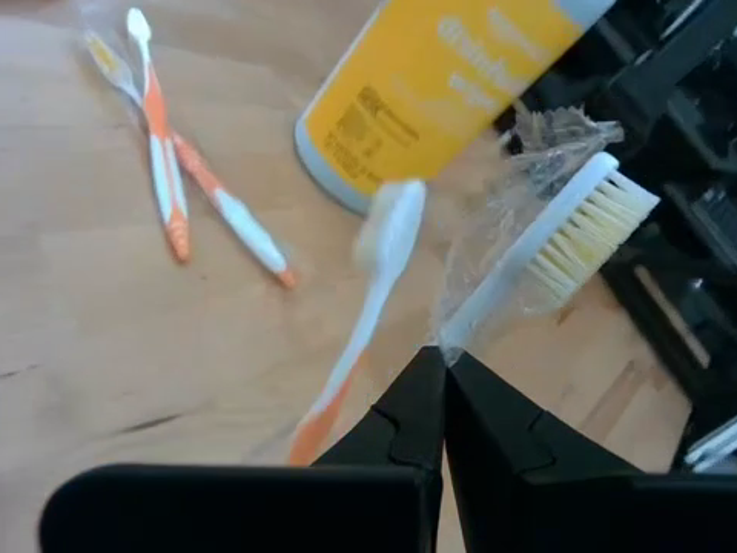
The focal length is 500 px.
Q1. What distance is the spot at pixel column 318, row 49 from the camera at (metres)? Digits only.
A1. 0.477

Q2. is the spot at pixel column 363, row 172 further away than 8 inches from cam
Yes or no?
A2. yes

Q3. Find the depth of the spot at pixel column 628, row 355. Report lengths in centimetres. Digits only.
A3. 54.0

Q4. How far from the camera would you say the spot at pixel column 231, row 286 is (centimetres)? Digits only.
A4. 27.0

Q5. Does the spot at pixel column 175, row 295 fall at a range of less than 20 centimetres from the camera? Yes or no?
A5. no

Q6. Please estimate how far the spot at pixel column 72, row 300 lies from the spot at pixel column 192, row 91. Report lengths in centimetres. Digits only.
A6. 17.9

